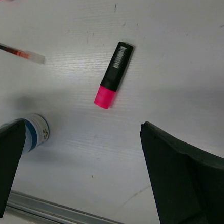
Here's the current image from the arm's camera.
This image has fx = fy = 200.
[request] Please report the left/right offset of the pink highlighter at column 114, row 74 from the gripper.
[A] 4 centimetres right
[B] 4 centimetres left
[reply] A
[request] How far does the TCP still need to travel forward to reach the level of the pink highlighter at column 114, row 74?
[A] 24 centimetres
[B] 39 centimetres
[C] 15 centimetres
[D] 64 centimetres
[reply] C
